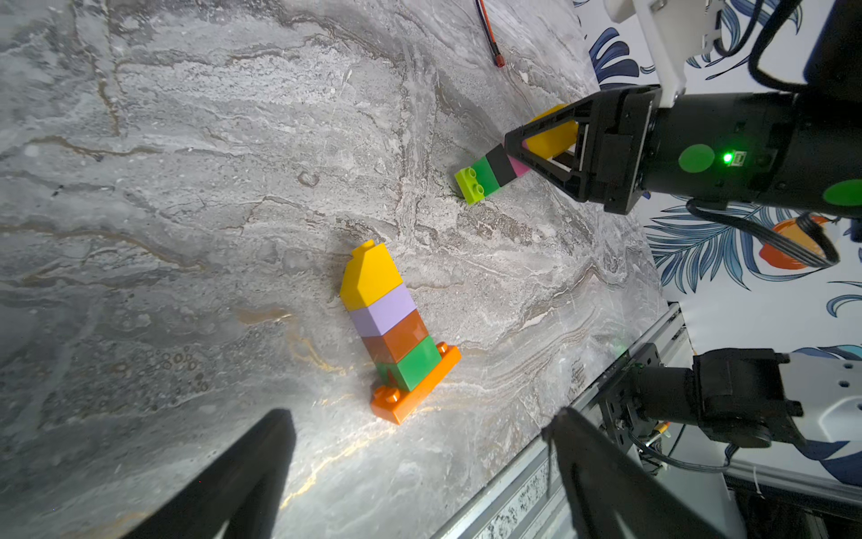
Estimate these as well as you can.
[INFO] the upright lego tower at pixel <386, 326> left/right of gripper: Left
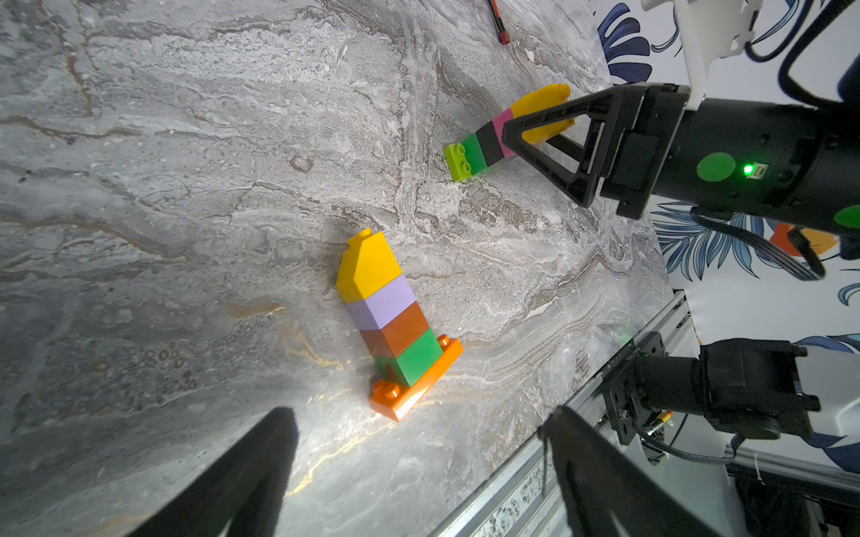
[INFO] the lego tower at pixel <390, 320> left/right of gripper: Left
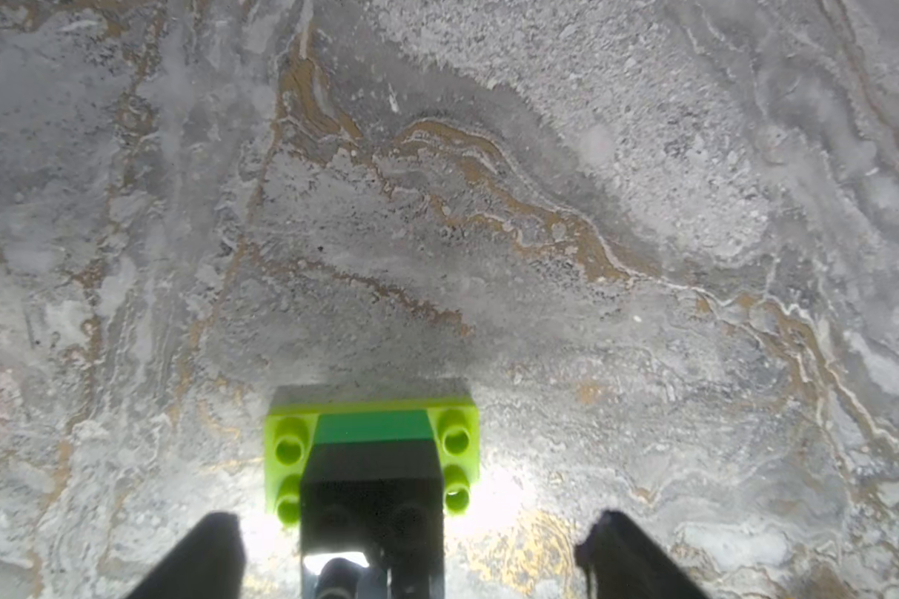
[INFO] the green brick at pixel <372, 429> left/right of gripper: Left
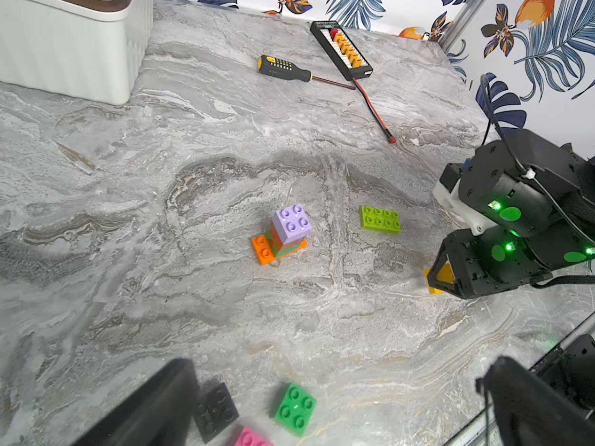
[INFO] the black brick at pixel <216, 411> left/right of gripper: Left
